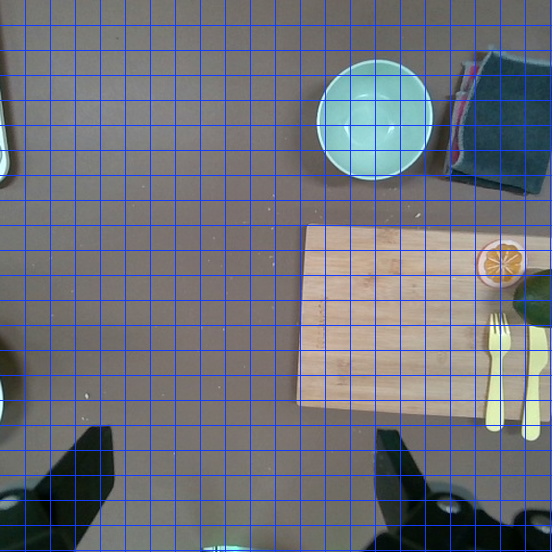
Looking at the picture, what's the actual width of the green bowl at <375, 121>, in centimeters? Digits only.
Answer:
11.9
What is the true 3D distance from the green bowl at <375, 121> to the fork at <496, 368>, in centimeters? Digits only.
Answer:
33.4
